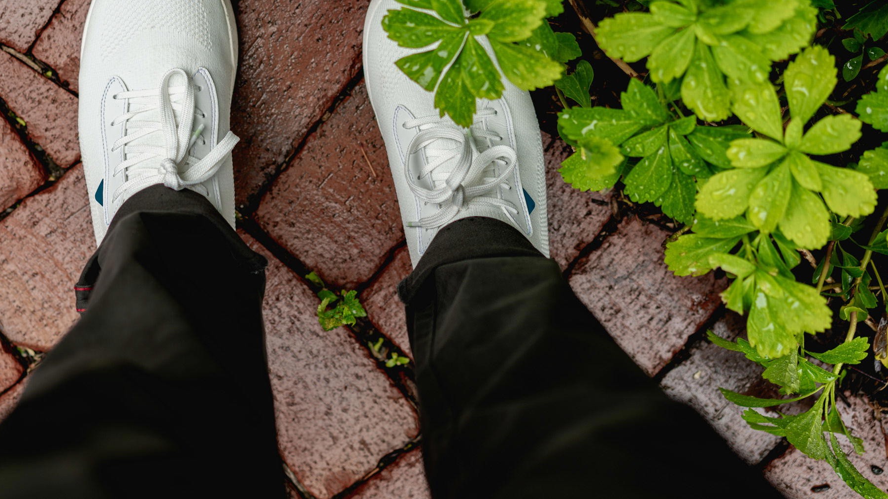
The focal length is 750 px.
<question>Range to the white sneaker at (x=157, y=79), in cm? Roughly is fine.</question>
<answer>56 cm.</answer>
<question>What's the depth of the white shoelace at (x=165, y=139) in this frame, in cm? Roughly is fine.</question>
<answer>53 cm.</answer>
